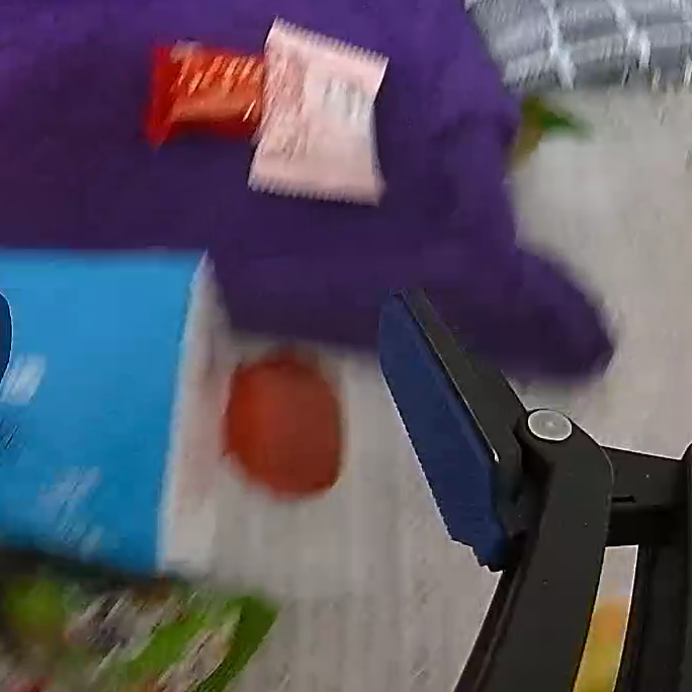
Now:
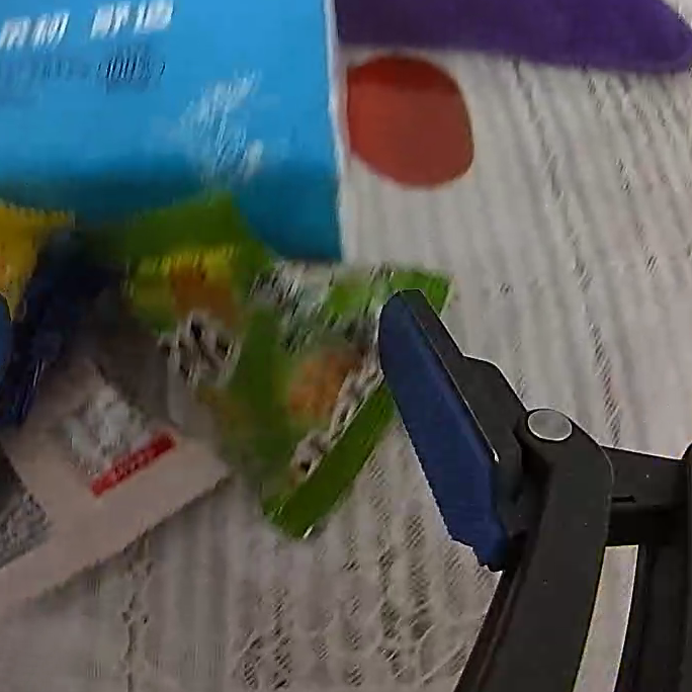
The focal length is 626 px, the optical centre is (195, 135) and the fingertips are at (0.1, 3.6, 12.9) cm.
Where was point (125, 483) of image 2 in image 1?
out of view
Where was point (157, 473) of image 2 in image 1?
out of view
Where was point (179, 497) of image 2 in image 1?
out of view
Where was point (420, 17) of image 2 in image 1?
[316, 320]
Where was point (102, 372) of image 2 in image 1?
out of view
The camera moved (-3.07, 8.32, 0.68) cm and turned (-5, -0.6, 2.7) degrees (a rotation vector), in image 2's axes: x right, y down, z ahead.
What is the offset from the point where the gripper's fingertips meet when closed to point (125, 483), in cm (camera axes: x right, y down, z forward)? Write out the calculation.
In image 1: out of view, so can't triangulate
Depth by eye ~ 12.8 cm
Right of the camera ~ -1.6 cm
Down from the camera ~ 8.0 cm
From the fingertips = (right, down, depth) - fingertips = (-1.6, 8.0, 12.8) - (0.1, 3.6, 12.9) = (-1.7, 4.4, -0.1) cm
Would closing now pinch that exact spot? no
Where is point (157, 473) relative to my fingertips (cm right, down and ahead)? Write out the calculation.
In image 1: out of view, so can't triangulate
Depth by eye ~ 13.0 cm
Right of the camera ~ -0.9 cm
Down from the camera ~ 7.9 cm
From the fingertips = (right, down, depth) - fingertips = (-0.9, 7.9, 13.0) - (0.1, 3.6, 12.9) = (-1.0, 4.3, 0.1) cm
Would closing now pinch that exact spot? no
